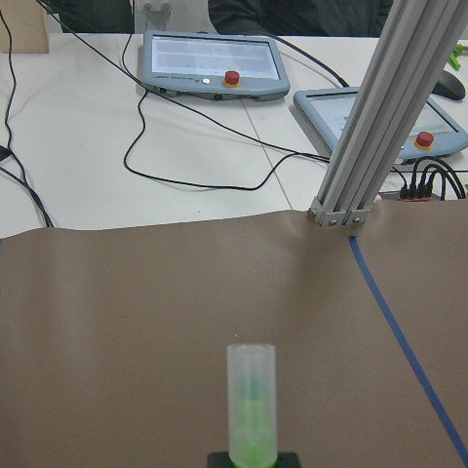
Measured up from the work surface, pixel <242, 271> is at 0 inches.
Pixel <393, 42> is 9 inches above the work surface.
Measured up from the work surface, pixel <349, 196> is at 2 inches.
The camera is 16 inches above the work surface.
